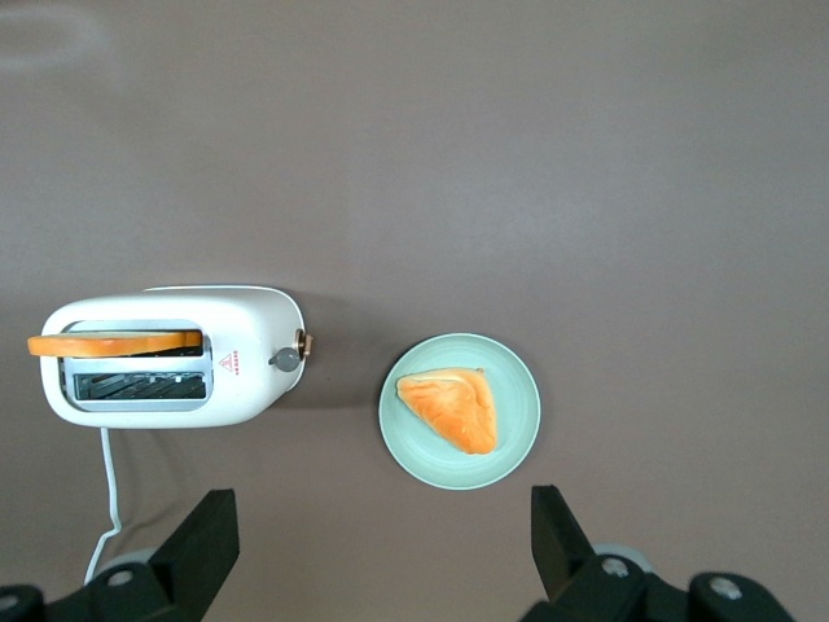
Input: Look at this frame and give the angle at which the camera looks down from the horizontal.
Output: 85°.
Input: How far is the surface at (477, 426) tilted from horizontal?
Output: 26°.
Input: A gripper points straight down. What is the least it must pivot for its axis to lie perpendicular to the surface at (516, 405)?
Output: 7°.
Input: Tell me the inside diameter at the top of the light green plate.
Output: 7.4 inches.
